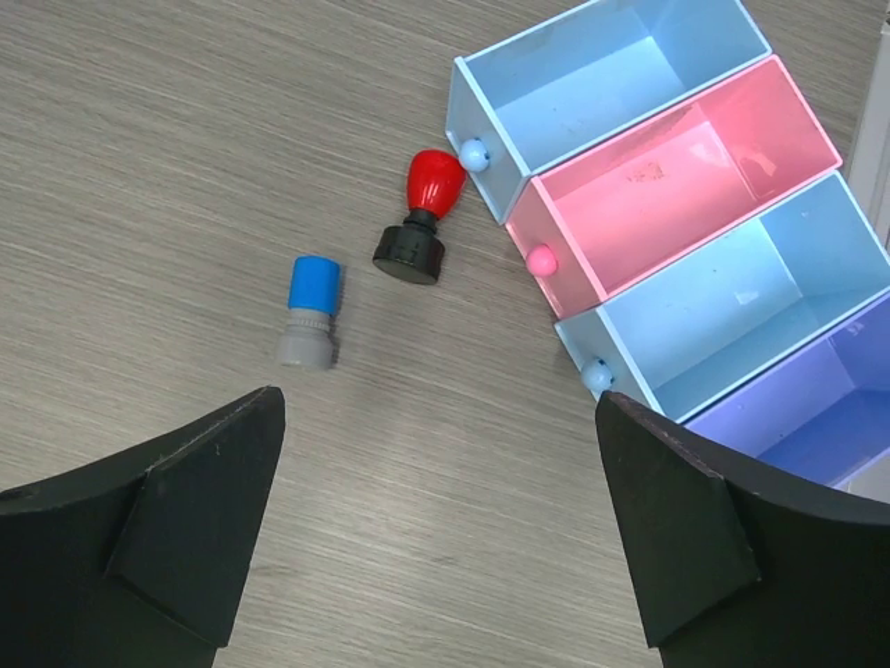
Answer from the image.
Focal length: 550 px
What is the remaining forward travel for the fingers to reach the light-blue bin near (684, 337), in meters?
about 0.147 m

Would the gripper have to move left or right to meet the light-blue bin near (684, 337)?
right

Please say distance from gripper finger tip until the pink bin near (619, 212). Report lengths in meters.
about 0.259 m

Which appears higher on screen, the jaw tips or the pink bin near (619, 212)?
the pink bin near (619, 212)

